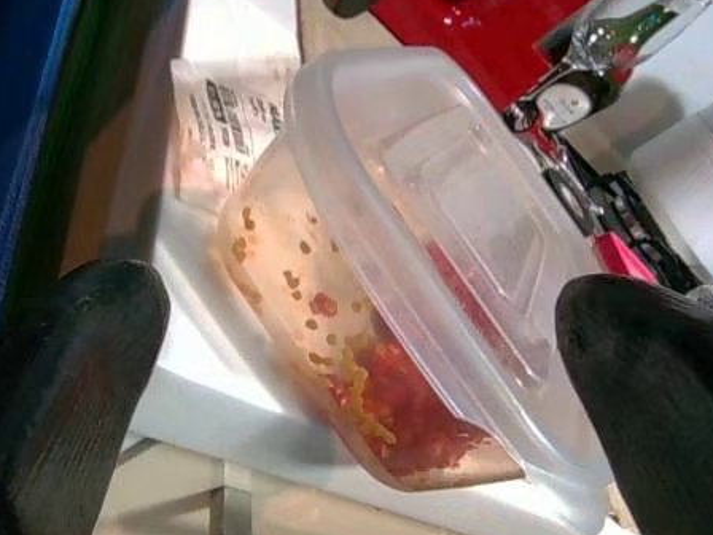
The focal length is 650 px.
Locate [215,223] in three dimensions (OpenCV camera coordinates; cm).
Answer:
(-4.5, -1.4, 20.2)

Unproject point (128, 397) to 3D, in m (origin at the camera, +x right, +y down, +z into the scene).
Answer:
(-0.033, 0.019, 0.091)

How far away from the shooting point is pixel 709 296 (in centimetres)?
77.6

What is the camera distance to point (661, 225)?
0.72 m

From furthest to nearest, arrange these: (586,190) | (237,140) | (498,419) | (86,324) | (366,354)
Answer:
(586,190)
(237,140)
(366,354)
(498,419)
(86,324)

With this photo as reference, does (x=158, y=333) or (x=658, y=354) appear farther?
(x=158, y=333)

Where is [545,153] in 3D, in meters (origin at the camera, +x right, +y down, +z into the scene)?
(0.196, -0.119, 0.683)

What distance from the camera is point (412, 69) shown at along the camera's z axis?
0.750 feet

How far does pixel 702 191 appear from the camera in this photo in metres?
0.69

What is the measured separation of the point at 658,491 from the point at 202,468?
200 millimetres

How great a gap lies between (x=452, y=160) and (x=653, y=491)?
0.562ft

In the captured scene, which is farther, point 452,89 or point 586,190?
point 586,190

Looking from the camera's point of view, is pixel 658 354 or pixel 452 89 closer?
pixel 658 354

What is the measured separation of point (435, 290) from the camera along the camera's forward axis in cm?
14.3

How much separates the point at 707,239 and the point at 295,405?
0.64 metres

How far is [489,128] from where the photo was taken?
0.27m

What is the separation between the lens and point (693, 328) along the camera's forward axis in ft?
0.26

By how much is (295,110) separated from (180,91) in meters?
0.09

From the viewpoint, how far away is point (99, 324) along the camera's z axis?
0.08 meters

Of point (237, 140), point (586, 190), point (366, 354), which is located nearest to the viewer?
point (366, 354)

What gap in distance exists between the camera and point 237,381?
0.641 feet

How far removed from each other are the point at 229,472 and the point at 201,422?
0.08m

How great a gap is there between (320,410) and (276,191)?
0.07m
